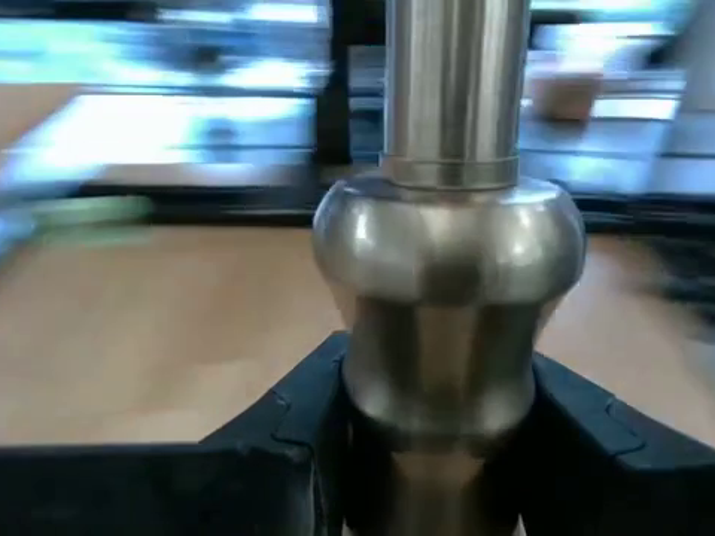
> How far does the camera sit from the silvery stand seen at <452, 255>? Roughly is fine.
About 0.06m
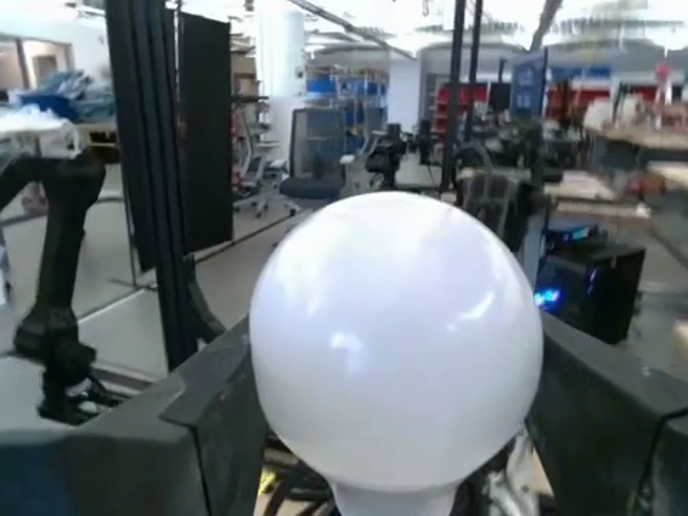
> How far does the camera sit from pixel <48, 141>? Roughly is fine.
About 3.04m
